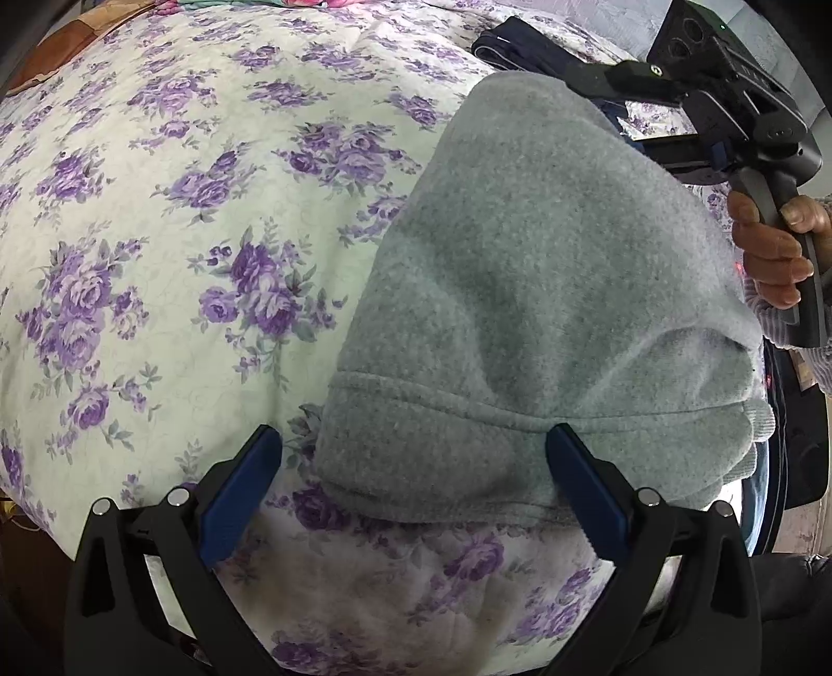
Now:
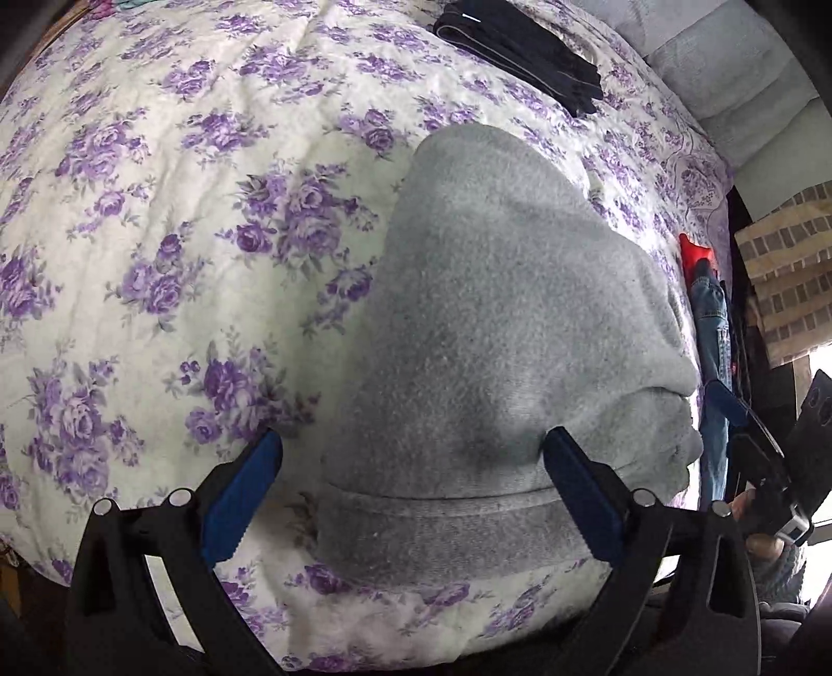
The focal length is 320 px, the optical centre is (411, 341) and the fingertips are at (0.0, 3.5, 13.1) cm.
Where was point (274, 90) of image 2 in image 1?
[332, 72]
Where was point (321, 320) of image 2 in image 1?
[359, 233]
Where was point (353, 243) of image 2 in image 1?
[396, 180]
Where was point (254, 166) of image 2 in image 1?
[312, 117]
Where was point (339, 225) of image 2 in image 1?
[384, 166]
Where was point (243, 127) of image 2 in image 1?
[303, 94]
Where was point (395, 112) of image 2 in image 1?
[438, 100]
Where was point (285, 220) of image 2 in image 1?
[335, 157]
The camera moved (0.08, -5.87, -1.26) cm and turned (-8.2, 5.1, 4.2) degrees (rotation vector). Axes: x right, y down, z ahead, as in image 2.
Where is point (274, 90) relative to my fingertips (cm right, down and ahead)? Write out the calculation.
In image 1: (332, 72)
Lens distortion: too large to triangulate
Estimated depth: about 15.8 cm
Right of the camera: about -9.8 cm
Down from the camera: about -17.8 cm
From the fingertips = (right, down, depth) - fingertips = (-9.8, -17.8, 15.8) - (0.0, 3.5, 13.1) = (-9.8, -21.3, 2.7) cm
Between the fingers? no
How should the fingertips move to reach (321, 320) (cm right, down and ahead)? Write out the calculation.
In image 1: (359, 233)
Lens distortion: small
Without the rotation = (359, 233) rotated by (8.2, -5.1, -4.2) degrees = (315, 182)
Parallax in y = 182 - 320 = -138 px
Pixels from centre = 182 - 341 = -159 px
Depth = (focal length * move down - pixels from centre * move ahead) / parallax = (320 * (-5.87) - (-159) * (-1.26)) / (-138) = (-1878.4 - 200.34) / (-138) = -2078.74 / (-138) = 15.1 cm
Right of the camera: about -4.4 cm
Down from the camera: about -1.0 cm
From the fingertips = (right, down, depth) - fingertips = (-4.4, -1.0, 15.1) - (0.0, 3.5, 13.1) = (-4.4, -4.5, 2.0) cm
Between the fingers? no
